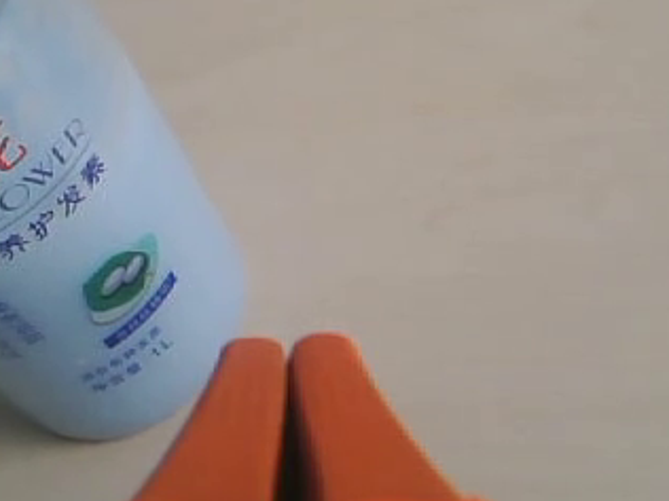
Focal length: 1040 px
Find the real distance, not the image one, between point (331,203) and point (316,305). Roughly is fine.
0.04 m
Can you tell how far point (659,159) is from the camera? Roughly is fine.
0.34 m
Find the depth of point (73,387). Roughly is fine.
0.29 m
